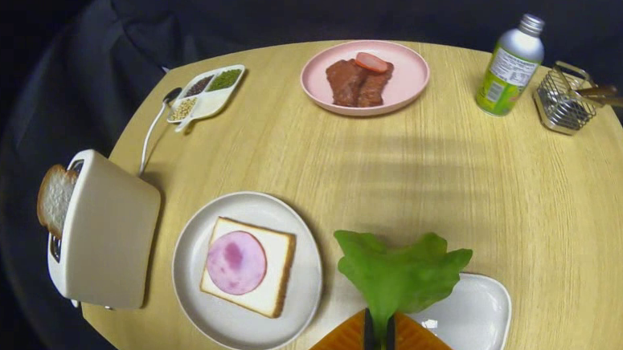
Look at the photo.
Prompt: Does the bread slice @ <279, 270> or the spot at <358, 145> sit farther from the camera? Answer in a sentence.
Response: I'd go with the spot at <358, 145>.

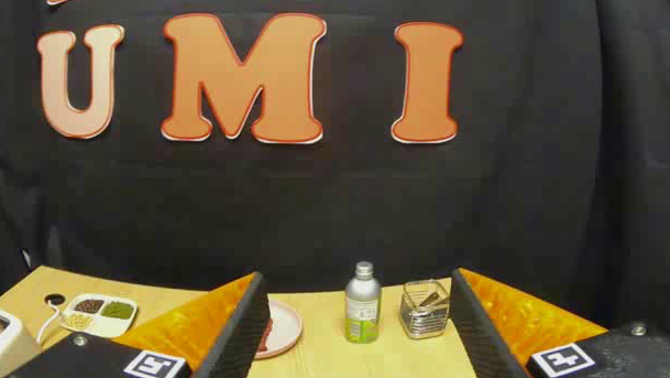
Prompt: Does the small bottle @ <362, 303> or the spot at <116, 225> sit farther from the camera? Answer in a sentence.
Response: I'd go with the spot at <116, 225>.

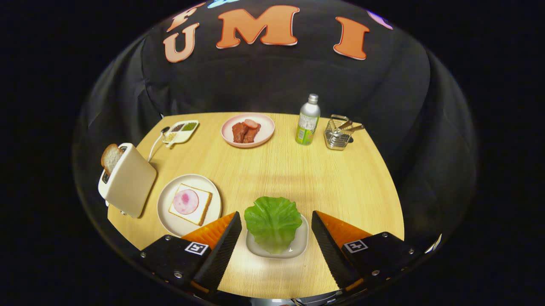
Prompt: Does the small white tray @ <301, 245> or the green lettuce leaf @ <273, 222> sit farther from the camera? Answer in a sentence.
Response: I'd go with the small white tray.

